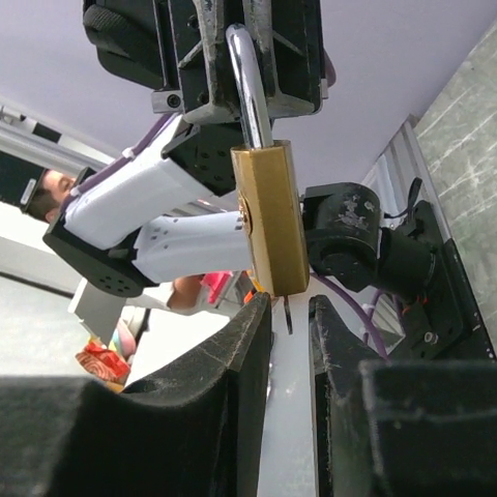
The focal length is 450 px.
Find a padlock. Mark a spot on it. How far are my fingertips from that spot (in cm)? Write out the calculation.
Where the fingertips would meet: at (291, 303), depth ≈ 14.9 cm
Padlock: at (260, 159), depth ≈ 11.1 cm
Ahead = object depth − fingertip depth = 11.1 − 14.9 = -3.8 cm
Right of the fingertips ≈ -0.6 cm
Down from the fingertips ≈ -4.0 cm
Total distance = √(ahead² + right² + down²) = √((-3.8)² + (-0.6)² + (-4.0)²) = 5.5 cm
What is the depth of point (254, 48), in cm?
12.3
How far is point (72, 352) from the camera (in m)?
2.902
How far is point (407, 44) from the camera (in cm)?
60.0
